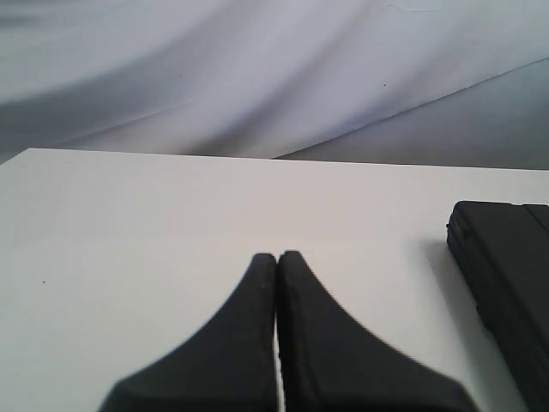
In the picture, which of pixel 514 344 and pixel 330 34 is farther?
pixel 330 34

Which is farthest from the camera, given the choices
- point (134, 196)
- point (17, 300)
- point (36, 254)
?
point (134, 196)

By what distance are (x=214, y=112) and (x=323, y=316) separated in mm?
882

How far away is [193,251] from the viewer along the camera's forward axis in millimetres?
471

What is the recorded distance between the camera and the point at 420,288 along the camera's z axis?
0.420m

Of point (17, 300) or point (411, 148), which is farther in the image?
point (411, 148)

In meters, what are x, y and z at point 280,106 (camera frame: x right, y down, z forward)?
(0.017, -0.177, 0.920)

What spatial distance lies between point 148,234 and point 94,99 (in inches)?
21.55

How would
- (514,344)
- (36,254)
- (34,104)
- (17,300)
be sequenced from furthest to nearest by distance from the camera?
(34,104) → (36,254) → (17,300) → (514,344)

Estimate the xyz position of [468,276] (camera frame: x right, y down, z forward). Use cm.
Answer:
(19.0, 8.7, 41.4)

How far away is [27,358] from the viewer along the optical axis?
339mm

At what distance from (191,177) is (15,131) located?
0.572 meters

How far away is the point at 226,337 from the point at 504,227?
1.367ft

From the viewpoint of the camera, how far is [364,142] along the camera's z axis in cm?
95.8

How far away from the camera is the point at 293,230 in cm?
51.2

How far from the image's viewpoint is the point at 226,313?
8.2cm

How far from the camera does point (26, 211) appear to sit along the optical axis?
0.544m

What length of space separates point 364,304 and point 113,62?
74.5 centimetres

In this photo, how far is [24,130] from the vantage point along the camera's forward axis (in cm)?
96.3

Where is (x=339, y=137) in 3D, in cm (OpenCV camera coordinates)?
(15.0, -11.1, 95.4)

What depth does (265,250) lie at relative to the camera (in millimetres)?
475

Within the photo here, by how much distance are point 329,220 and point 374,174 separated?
16.3cm

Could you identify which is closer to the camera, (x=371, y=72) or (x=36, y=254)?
(x=36, y=254)
